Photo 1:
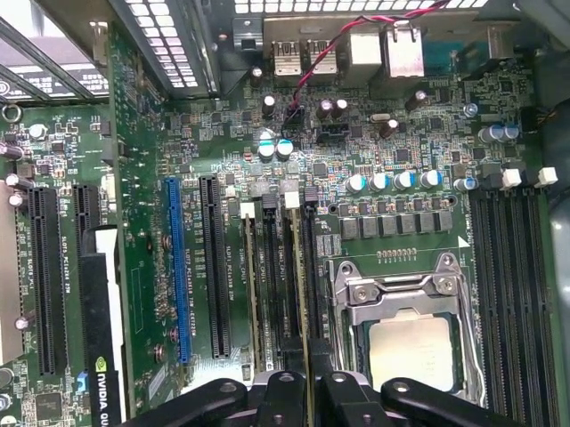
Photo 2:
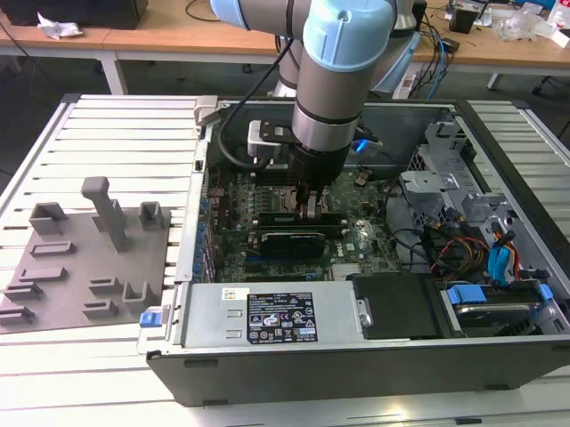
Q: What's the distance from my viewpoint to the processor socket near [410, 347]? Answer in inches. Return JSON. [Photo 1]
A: {"result_in": 7.1}
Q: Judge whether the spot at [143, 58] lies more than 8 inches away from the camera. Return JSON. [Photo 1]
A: {"result": false}
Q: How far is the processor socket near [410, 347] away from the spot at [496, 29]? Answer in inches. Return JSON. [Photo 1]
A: {"result_in": 6.5}
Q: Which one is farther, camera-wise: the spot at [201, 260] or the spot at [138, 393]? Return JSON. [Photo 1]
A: {"result": "spot at [201, 260]"}
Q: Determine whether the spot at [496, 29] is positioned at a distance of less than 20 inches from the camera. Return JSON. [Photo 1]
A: {"result": true}
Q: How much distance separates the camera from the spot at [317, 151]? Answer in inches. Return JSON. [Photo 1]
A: {"result_in": 7.4}
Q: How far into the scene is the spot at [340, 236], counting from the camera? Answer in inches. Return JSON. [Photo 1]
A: {"result_in": 7.3}
